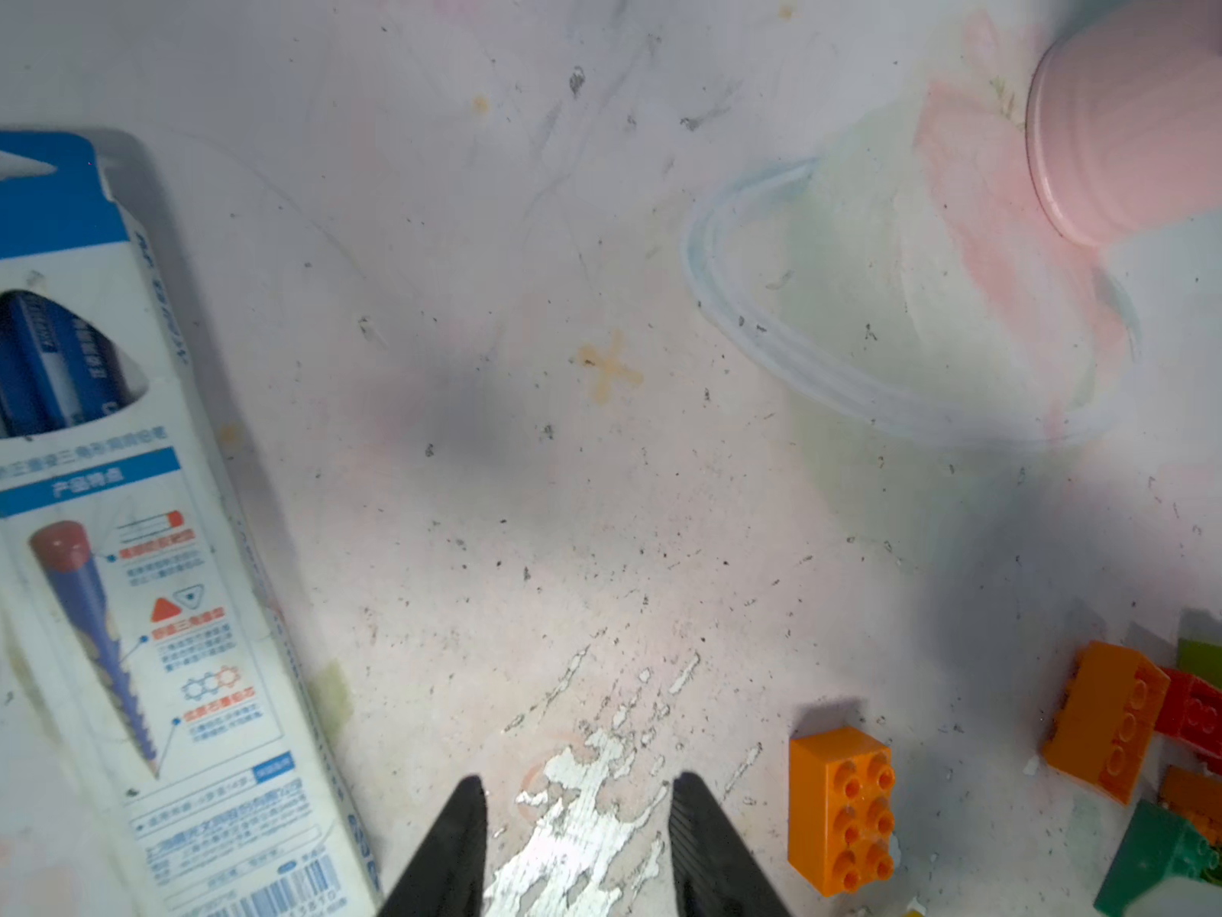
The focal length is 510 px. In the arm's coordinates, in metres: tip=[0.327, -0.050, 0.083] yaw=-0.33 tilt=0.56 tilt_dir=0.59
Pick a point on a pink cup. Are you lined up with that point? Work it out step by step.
Pink cup: pixel (1178, 103)
Spot straight below the gripper: (495, 650)
Error right in the image ≈ 0.245 m
Error up in the image ≈ 0.183 m
Image right, in the arm's axes = (cos(yaw), sin(yaw)) = (cos(-0.33), sin(-0.33)) = (0.946, -0.324)
Image up, in the arm's axes = (-sin(yaw), cos(yaw)) = (0.324, 0.946)
Move = error right · image right + error up · image up = 0.245 · (0.946, -0.324) + 0.183 · (0.324, 0.946) = (0.291, 0.094) m
New position = tip + move = (0.327, -0.050) + (0.291, 0.094) = (0.618, 0.044) m
Length of the move = √(0.291² + 0.094²) = 0.306 m
Lined up (within 0.02 m)? 0.306 ≥ 0.02, so no
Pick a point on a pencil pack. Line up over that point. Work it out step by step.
Pencil pack: pixel (12, 284)
Spot straight below the gripper: (495, 650)
Error right in the image ≈ -0.108 m
Error up in the image ≈ 0.092 m
Image right, in the arm's axes = (cos(yaw), sin(yaw)) = (cos(-0.33), sin(-0.33)) = (0.946, -0.324)
Image up, in the arm's axes = (-sin(yaw), cos(yaw)) = (0.324, 0.946)
Move = error right · image right + error up · image up = -0.108 · (0.946, -0.324) + 0.092 · (0.324, 0.946) = (-0.072, 0.122) m
New position = tip + move = (0.327, -0.050) + (-0.072, 0.122) = (0.255, 0.072) m
Length of the move = √((-0.072)² + 0.122²) = 0.142 m
Lined up before moving (within 0.02 m)? 0.142 ≥ 0.02, so no
